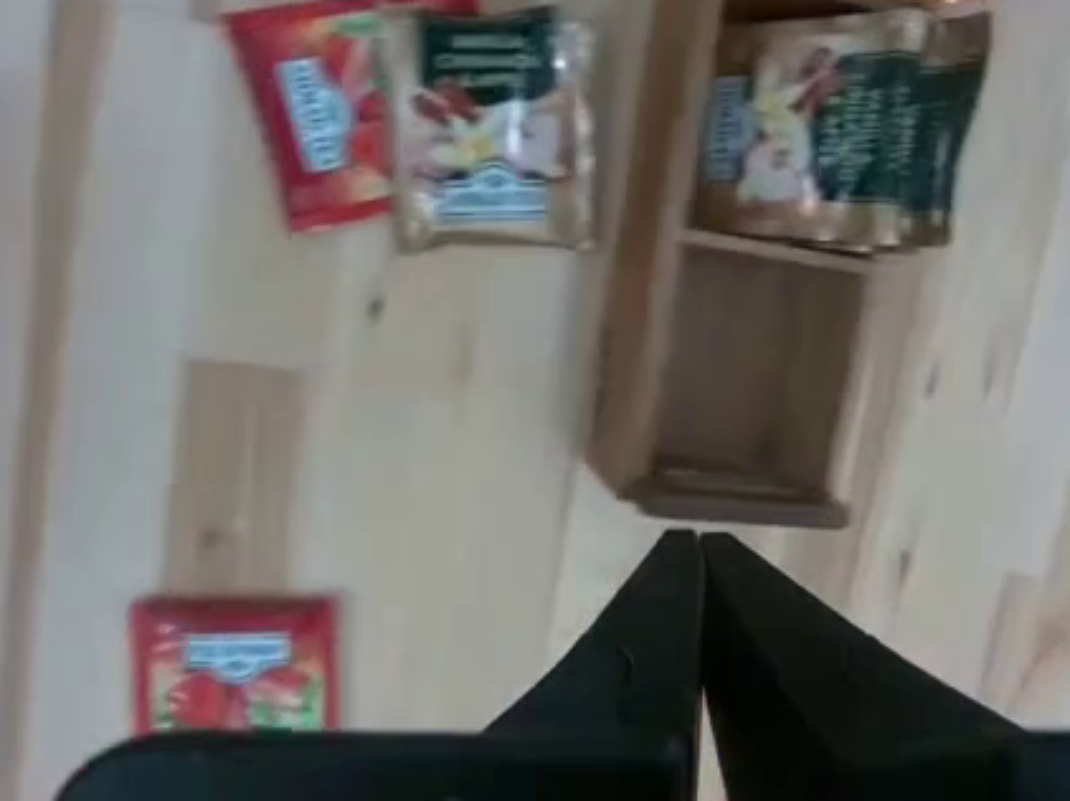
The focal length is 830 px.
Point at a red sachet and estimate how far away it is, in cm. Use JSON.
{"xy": [229, 655], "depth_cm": 27.7}
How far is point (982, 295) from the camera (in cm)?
32.7
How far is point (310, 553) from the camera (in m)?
0.281
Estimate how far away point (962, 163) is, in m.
0.314
